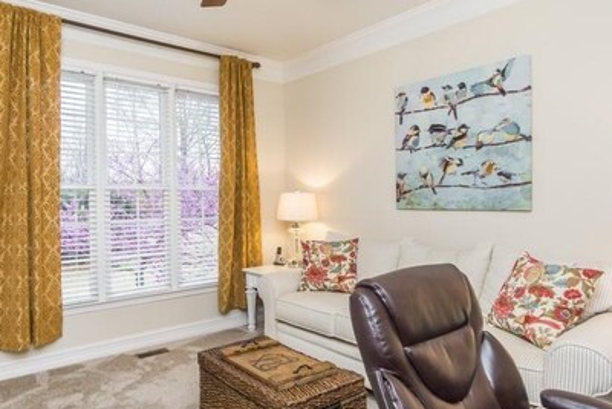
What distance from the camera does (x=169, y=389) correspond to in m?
2.86

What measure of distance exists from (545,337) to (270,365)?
51.6 inches

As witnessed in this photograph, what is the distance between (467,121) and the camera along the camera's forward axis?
323cm

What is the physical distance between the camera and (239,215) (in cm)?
420

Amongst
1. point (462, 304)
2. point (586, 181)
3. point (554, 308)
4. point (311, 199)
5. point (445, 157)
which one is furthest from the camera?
point (311, 199)

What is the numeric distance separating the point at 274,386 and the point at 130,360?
6.36 ft

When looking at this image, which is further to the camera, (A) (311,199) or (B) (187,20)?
(A) (311,199)

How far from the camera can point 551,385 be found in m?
2.00

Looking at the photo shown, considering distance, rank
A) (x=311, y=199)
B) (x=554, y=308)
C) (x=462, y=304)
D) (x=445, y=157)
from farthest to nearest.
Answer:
(x=311, y=199) → (x=445, y=157) → (x=554, y=308) → (x=462, y=304)

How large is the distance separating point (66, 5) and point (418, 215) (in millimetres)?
3037

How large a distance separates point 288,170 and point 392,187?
1.33 meters

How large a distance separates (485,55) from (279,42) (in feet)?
5.81

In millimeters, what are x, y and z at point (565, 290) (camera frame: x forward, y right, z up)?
(2371, 1268, -424)

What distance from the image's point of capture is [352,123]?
13.3 ft

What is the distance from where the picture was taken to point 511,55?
3.04 meters

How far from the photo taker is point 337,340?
9.78 feet

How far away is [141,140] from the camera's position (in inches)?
147

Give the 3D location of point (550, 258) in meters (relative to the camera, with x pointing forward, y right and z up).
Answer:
(2.93, 1.48, -0.33)

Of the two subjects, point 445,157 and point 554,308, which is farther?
point 445,157

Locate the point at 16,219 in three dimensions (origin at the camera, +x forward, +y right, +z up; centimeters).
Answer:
(290, -195, -10)

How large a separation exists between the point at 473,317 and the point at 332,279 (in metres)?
2.02

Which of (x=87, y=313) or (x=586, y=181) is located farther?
(x=87, y=313)

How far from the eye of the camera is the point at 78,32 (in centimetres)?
334
